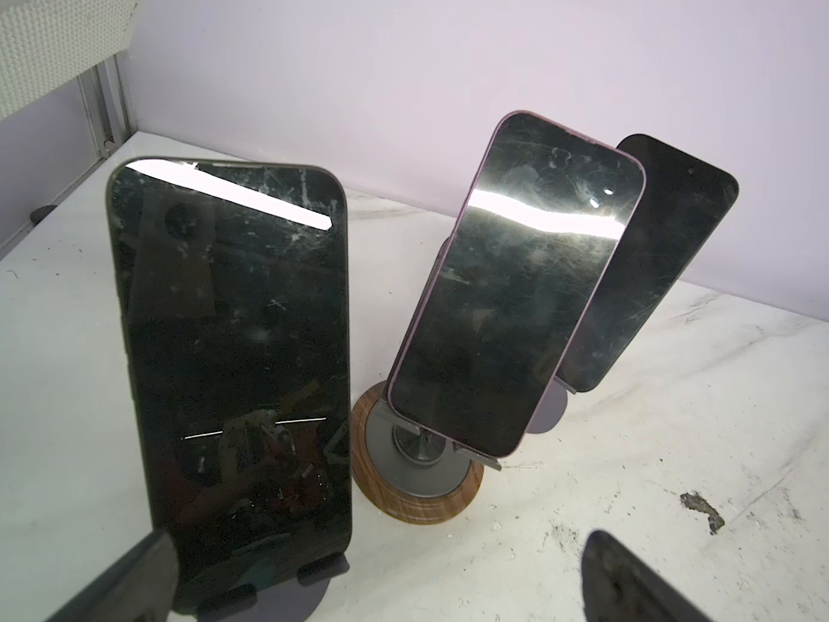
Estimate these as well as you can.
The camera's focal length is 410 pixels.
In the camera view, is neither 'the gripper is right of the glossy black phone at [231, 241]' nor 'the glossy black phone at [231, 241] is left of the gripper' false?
Yes.

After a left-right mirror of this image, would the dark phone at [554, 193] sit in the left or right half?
Left.

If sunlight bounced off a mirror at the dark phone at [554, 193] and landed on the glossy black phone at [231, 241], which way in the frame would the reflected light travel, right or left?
Left.

